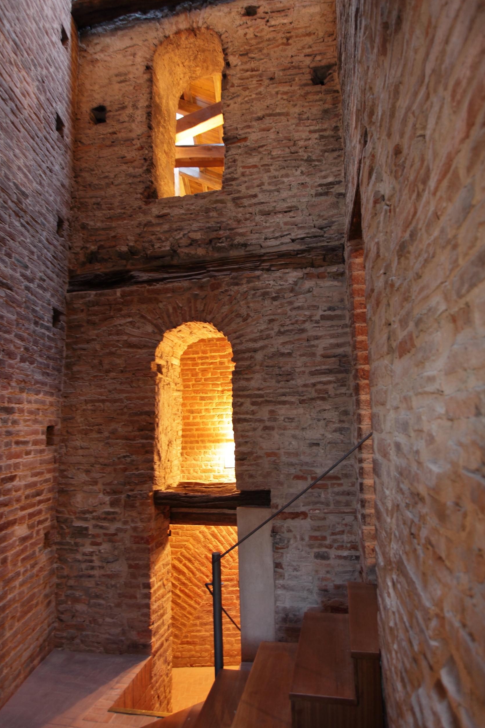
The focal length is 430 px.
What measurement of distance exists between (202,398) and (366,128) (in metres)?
5.43

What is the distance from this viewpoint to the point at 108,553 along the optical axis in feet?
14.6

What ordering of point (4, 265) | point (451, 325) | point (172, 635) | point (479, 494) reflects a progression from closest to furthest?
point (479, 494)
point (451, 325)
point (4, 265)
point (172, 635)

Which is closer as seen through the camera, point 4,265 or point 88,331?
point 4,265

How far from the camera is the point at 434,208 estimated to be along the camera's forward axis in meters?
1.17

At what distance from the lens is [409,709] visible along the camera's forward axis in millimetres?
1506

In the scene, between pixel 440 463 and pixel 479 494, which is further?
pixel 440 463

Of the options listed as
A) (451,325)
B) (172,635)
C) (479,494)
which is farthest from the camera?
(172,635)

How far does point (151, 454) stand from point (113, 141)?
12.0 feet

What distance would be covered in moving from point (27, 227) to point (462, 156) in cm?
428

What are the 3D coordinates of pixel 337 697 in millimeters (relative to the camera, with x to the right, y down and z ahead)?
(471, 1653, 2143)

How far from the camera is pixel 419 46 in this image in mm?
1259

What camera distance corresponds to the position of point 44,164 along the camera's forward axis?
459 centimetres

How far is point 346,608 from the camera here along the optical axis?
151 inches

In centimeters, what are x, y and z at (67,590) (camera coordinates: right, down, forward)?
(-179, 232, 447)

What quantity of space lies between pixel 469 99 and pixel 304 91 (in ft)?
14.7

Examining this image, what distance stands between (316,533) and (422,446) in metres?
2.93

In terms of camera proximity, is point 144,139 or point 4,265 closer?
point 4,265

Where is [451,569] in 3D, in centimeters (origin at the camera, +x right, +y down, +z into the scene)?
(52, 51, 108)

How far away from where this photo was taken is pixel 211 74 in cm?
632

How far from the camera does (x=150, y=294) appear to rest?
473 cm

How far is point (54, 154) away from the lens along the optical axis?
4.80m

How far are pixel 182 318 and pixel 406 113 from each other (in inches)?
135
